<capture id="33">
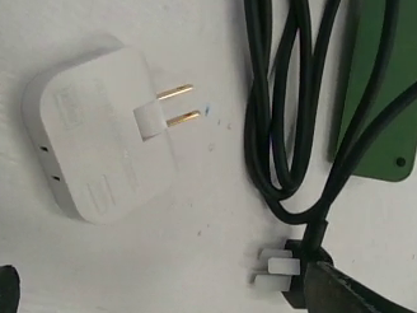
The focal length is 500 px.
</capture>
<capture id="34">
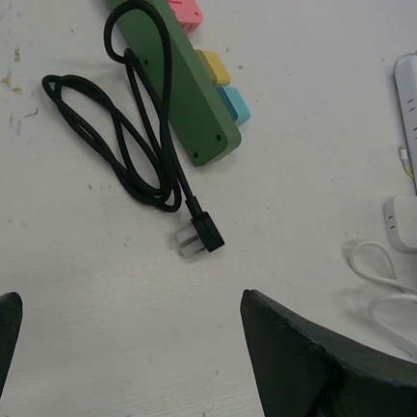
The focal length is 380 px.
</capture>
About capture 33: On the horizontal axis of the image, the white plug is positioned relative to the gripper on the left.
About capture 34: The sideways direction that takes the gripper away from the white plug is left.
